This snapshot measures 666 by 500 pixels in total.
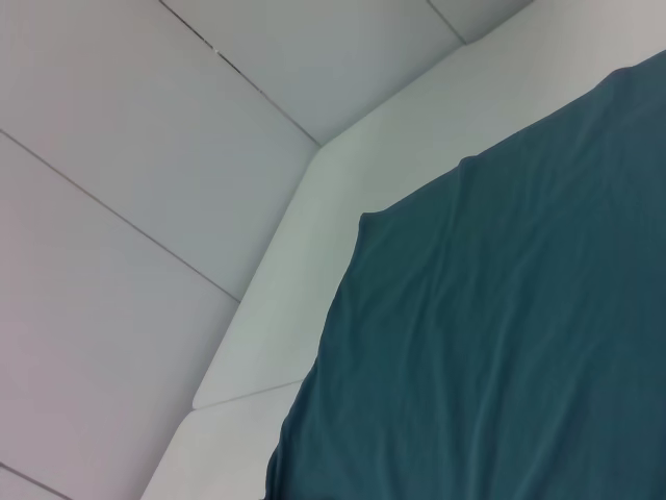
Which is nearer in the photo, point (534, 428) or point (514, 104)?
point (534, 428)

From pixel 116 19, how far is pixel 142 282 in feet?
1.50

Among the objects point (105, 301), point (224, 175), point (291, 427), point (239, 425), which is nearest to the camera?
point (291, 427)

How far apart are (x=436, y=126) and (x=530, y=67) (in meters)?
0.16

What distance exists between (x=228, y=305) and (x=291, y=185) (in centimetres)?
28.9

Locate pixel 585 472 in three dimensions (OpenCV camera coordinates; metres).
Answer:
(0.146, 0.130, 0.378)

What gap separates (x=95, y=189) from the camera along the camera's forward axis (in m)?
1.01

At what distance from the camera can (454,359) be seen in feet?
1.77

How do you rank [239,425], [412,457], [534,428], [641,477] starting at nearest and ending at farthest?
1. [641,477]
2. [534,428]
3. [412,457]
4. [239,425]

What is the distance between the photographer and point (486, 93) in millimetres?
837

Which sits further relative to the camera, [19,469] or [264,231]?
[264,231]

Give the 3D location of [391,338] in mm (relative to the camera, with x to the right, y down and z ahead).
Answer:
(54, 85, 637)

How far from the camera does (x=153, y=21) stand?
44.69 inches

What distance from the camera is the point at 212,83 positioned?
118.9 cm

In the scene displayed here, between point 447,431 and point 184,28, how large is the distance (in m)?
0.95

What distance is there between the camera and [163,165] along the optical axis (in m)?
1.09

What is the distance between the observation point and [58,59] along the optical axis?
101.2cm

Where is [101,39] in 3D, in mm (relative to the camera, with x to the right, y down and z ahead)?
(-397, -359, 1065)

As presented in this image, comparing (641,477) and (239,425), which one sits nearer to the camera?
(641,477)

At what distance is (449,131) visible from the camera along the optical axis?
2.806 feet

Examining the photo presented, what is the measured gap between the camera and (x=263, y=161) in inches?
48.23

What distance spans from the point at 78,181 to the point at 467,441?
76.7 centimetres

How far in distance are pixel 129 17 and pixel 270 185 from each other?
380mm
